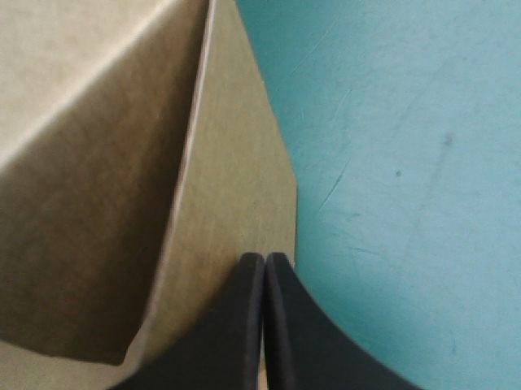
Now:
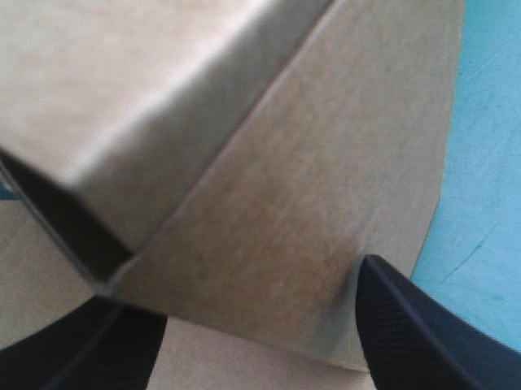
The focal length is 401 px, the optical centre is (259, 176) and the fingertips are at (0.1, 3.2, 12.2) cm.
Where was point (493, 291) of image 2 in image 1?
[353, 210]
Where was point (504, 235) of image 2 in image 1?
[354, 168]
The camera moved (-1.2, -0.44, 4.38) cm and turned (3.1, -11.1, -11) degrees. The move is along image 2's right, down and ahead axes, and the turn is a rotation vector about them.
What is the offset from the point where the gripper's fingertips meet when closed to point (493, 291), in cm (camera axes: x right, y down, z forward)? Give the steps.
In image 1: (353, 210)
Lens distortion: small
With the camera's turn undone = (353, 210) rotated by (-3.1, 11.1, 11) degrees = (429, 261)
Disparity in x = 429 − 493 = -64 px
Pixels from centre = 429 − 259 = 170 px
Depth = (focal length × move right − pixels from centre × move ahead) / disparity = (401 × (-1.2) − 170 × 4.38) / (-64) = (-481.2 − 744.6) / (-64) = -1225.8 / (-64) = 19.2 cm
Right of the camera = (x − centre x) × depth / focal length = (493 − 259) × 19.2 / 401 = 11.2 cm
Down from the camera = (y − centre y) × depth / focal length = (291 − 176) × 19.2 / 401 = 5.5 cm
From the fingertips = (right, down, depth) − fingertips = (11.2, 5.5, 19.2) − (0.1, 3.2, 12.2) = (11.1, 2.3, 7.0) cm
Between the fingers? no
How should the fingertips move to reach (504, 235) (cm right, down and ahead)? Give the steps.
In image 1: (354, 168)
Lens distortion: small
With the camera's turn undone = (354, 168) rotated by (-3.1, 11.1, 11) degrees = (439, 217)
Disparity in x = 439 − 504 = -65 px
Pixels from centre = 439 − 259 = 180 px
Depth = (focal length × move right − pixels from centre × move ahead) / disparity = (401 × (-1.2) − 180 × 4.38) / (-65) = (-481.2 − 788.4) / (-65) = -1269.6 / (-65) = 19.5 cm
Right of the camera = (x − centre x) × depth / focal length = (504 − 259) × 19.5 / 401 = 11.9 cm
Down from the camera = (y − centre y) × depth / focal length = (235 − 176) × 19.5 / 401 = 2.9 cm
From the fingertips = (right, down, depth) − fingertips = (11.9, 2.9, 19.5) − (0.1, 3.2, 12.2) = (11.8, -0.3, 7.3) cm
Between the fingers? no
